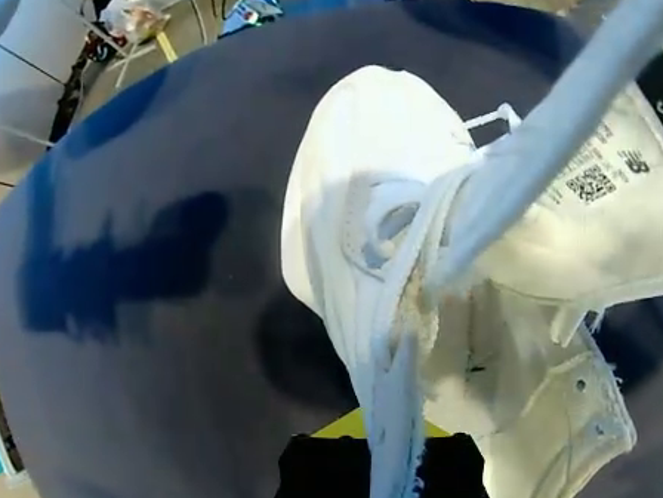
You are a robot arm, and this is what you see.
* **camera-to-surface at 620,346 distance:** 17.0 cm
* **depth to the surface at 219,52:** 26.6 cm
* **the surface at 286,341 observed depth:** 22.2 cm
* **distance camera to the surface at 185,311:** 24.1 cm
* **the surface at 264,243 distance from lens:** 23.3 cm
